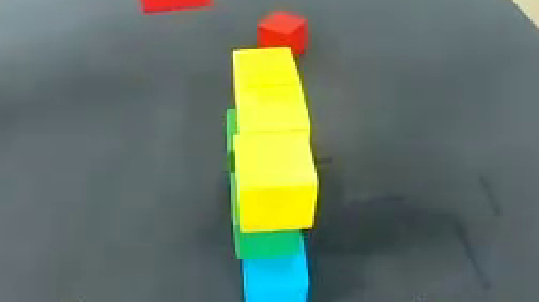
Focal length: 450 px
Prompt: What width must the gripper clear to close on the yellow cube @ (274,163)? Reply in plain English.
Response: That'd be about 0.030 m.

